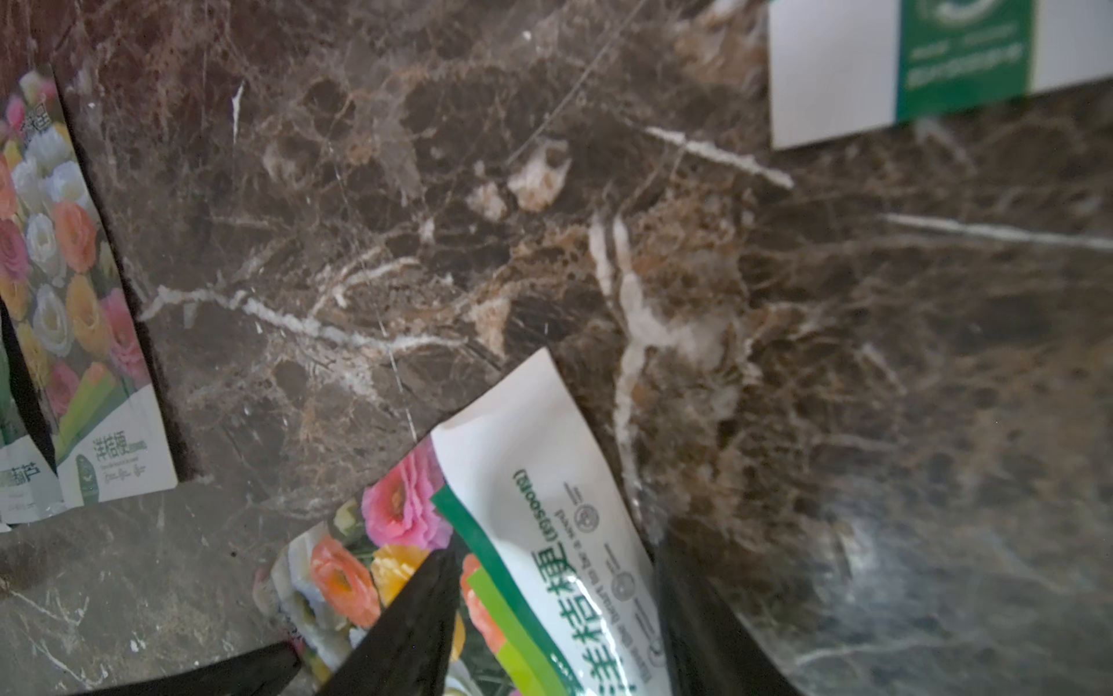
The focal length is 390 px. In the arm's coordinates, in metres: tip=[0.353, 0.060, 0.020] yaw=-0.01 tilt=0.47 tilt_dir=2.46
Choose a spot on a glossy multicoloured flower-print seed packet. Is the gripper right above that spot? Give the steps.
Glossy multicoloured flower-print seed packet: at (504, 477)
Spot straight below the gripper: (563, 554)
Gap right in the image ≈ -0.016 m
Gap up in the image ≈ 0.017 m
Image right, in the arm's axes = (cos(yaw), sin(yaw)) = (cos(-0.01), sin(-0.01)) = (1.000, -0.010)
Image up, in the arm's axes = (-sin(yaw), cos(yaw)) = (0.010, 1.000)
Move = gap right · image right + gap up · image up = -0.016 · (1.000, -0.010) + 0.017 · (0.010, 1.000) = (-0.016, 0.017) m
New position = tip + move = (0.353, 0.060) + (-0.016, 0.017) = (0.337, 0.077) m
Length of the move = √((-0.016)² + 0.017²) = 0.023 m
Lined up (within 0.02 m)? 0.023 ≥ 0.02, so no
